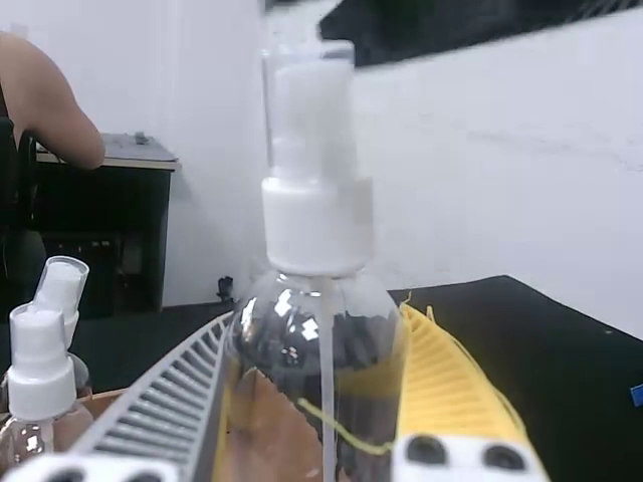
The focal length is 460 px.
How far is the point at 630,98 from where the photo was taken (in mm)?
637

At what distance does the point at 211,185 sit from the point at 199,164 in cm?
8.6

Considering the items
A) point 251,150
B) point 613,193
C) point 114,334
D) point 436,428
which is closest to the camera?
point 436,428

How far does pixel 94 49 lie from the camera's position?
1483 mm

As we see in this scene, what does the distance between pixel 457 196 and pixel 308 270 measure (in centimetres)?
83.9

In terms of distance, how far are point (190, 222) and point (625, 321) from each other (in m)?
1.377

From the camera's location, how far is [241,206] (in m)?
1.709

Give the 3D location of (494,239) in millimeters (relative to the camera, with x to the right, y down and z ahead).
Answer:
(334, 9, 817)

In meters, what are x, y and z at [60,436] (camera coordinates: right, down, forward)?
(-0.097, 0.079, 0.178)

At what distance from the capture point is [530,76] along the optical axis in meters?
0.750

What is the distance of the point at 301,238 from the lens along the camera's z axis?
0.096 meters

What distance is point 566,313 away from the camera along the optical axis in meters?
0.663

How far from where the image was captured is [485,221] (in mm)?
830

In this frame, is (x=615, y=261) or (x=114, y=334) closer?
(x=114, y=334)

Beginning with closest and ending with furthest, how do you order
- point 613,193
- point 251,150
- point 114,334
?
point 114,334, point 613,193, point 251,150

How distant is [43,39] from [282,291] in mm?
1696

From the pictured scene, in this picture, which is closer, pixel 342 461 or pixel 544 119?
pixel 342 461

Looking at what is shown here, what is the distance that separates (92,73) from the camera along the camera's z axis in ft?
4.923

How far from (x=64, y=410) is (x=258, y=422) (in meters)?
0.113

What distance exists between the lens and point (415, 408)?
91 millimetres

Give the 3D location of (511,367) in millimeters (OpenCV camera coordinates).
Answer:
(221, 144, 496)

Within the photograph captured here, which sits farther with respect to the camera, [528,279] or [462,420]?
[528,279]

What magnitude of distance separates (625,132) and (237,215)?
1.289 meters
